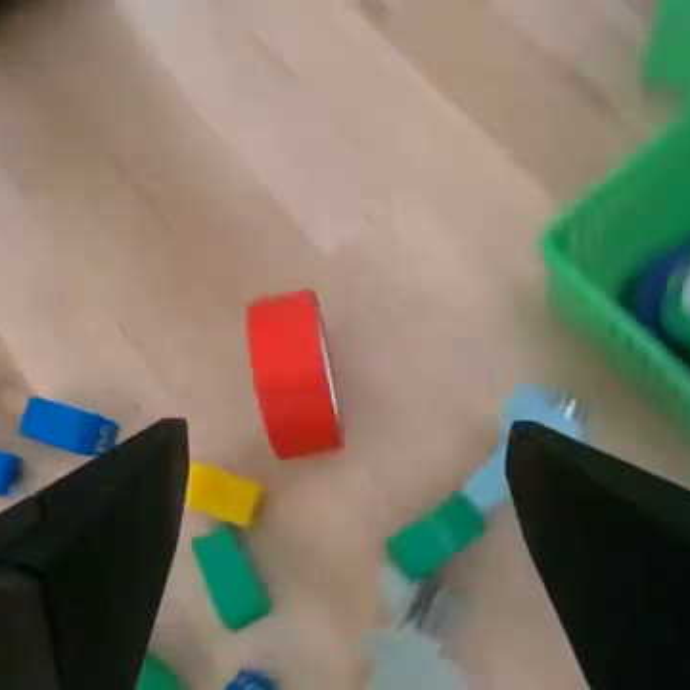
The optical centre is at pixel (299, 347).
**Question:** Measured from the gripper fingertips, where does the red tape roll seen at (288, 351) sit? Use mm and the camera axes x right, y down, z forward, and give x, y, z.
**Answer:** (-13, -16, 101)

